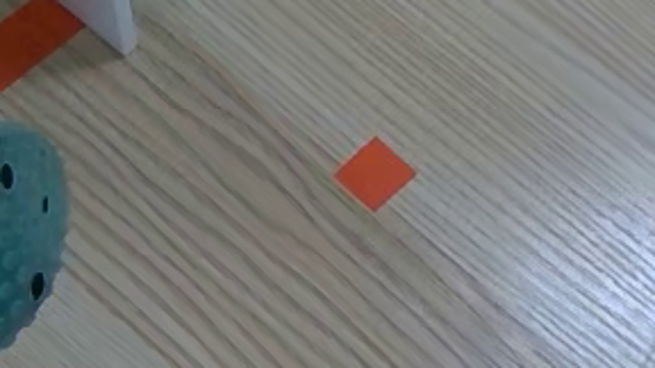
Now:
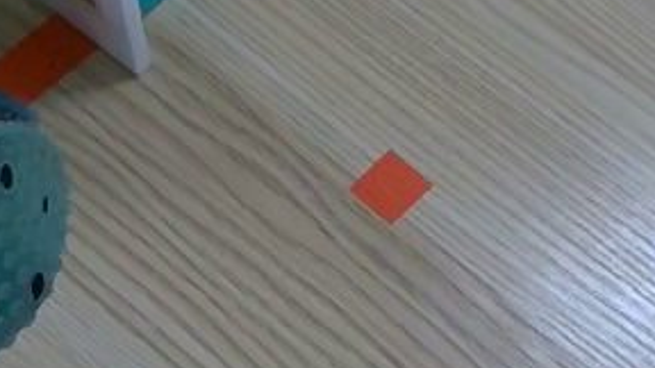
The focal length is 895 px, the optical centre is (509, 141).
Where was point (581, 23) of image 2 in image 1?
[570, 16]
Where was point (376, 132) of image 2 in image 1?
[362, 119]
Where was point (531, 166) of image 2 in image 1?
[516, 158]
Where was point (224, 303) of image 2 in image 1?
[205, 286]
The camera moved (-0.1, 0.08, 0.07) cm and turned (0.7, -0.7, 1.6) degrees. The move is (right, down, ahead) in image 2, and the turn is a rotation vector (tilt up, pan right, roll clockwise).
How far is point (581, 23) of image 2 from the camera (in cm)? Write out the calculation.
Match in image 1: (570, 16)
Lens distortion: small
Corrected for the turn = (570, 16) rotated by (-0.7, 0.7, -1.6) degrees = (578, 25)
Shift in x = 578 - 581 = -3 px, too small to triangulate
Depth by eye: about 34.4 cm
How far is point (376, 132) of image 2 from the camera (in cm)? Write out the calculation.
Match in image 1: (362, 119)
Lens distortion: small
Corrected for the turn = (362, 119) rotated by (-0.7, 0.7, -1.6) degrees = (373, 134)
Shift in x = 373 - 376 = -3 px, too small to triangulate
Depth by eye: about 31.2 cm
